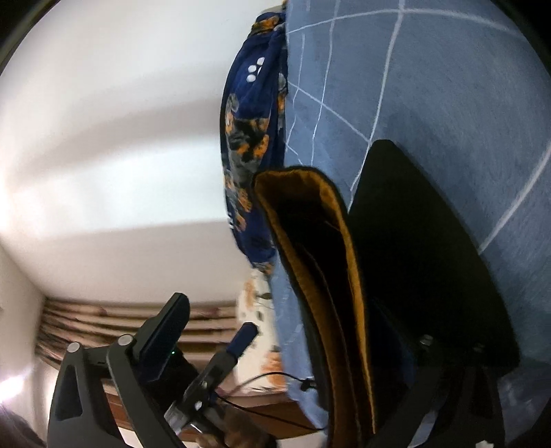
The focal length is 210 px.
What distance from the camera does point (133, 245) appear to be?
0.884m

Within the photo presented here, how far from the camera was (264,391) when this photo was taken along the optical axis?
80.7 cm

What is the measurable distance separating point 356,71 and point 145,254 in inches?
44.17

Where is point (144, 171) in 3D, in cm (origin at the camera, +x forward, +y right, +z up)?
(63.5, -47.0, 22.5)

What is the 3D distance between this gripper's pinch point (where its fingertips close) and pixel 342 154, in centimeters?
16.4

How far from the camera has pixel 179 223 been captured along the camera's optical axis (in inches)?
33.06

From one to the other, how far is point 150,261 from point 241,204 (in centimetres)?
71.5

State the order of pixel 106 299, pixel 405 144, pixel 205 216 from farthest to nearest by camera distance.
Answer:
pixel 106 299 → pixel 205 216 → pixel 405 144

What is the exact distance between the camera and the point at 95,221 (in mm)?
730

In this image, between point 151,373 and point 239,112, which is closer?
point 151,373

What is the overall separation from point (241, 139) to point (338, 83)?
32.8 centimetres

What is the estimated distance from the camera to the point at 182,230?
873 mm

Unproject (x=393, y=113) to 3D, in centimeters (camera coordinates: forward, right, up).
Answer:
(11.8, 8.8, 8.8)

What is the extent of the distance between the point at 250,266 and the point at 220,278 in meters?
0.203

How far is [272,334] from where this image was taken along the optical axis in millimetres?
838

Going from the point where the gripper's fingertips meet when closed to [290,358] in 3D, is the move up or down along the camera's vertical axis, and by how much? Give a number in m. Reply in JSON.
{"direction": "down", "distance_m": 0.360}

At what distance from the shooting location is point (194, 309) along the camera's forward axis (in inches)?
52.16

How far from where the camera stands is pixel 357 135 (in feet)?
0.571

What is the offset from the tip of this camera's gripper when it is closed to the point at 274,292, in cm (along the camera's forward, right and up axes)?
(72.5, -0.1, -20.7)

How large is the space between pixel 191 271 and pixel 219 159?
2.223 ft

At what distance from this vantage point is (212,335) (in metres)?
1.206

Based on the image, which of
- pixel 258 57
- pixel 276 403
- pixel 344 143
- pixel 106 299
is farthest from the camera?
pixel 106 299

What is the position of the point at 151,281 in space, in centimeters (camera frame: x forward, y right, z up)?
(111.0, -75.1, -28.9)

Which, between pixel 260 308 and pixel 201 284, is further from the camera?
pixel 201 284

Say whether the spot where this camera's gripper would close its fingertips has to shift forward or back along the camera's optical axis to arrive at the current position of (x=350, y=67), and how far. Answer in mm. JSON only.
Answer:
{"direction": "forward", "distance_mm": 23}

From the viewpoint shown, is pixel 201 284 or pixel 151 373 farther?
pixel 201 284

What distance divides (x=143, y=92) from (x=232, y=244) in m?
0.753
